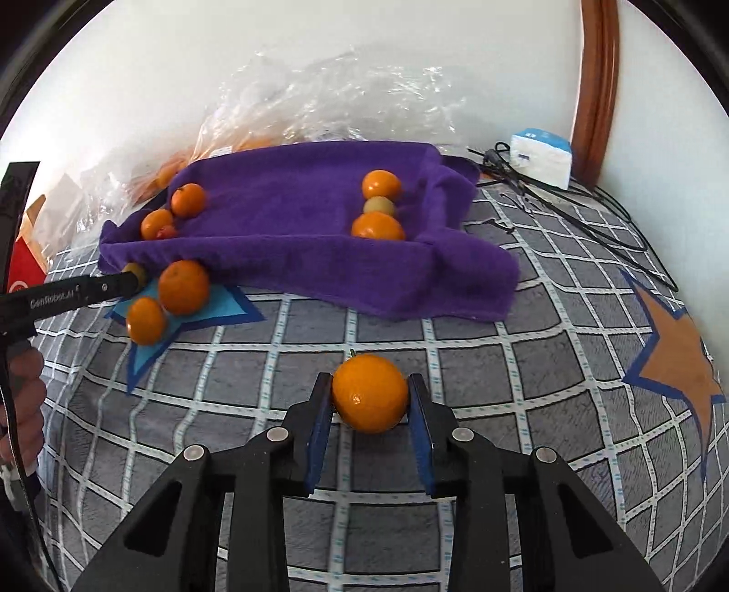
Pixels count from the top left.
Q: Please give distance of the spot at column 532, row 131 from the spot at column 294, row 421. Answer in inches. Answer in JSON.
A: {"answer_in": 18.3}
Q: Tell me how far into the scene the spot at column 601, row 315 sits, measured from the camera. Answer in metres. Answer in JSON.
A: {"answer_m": 0.146}
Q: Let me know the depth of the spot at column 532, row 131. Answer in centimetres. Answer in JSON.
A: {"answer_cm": 30.8}
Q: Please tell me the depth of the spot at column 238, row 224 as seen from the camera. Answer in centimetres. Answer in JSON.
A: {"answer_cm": 23.1}
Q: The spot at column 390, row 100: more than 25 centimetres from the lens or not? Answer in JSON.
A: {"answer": true}
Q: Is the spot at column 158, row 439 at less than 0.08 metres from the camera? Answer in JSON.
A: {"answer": false}
